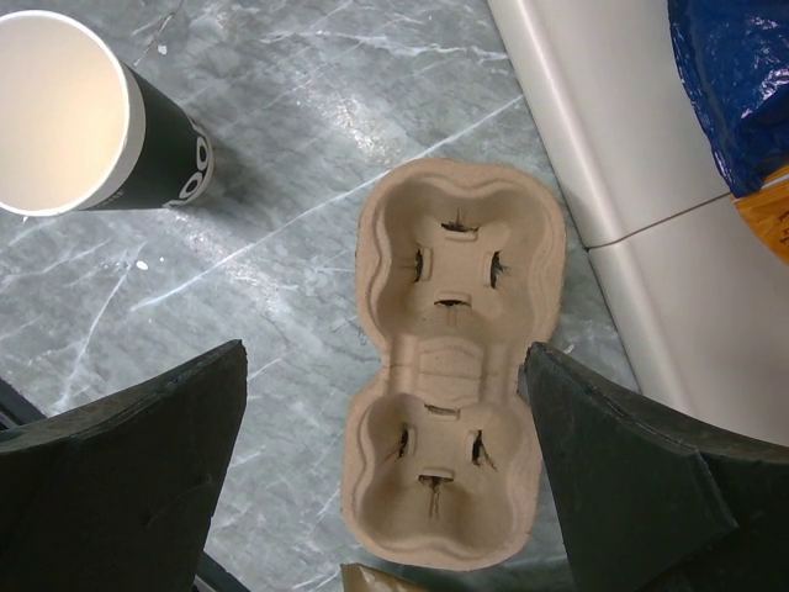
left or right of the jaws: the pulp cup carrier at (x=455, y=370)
The pulp cup carrier at (x=455, y=370)? right.

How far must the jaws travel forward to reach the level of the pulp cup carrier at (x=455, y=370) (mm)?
Approximately 47 mm.

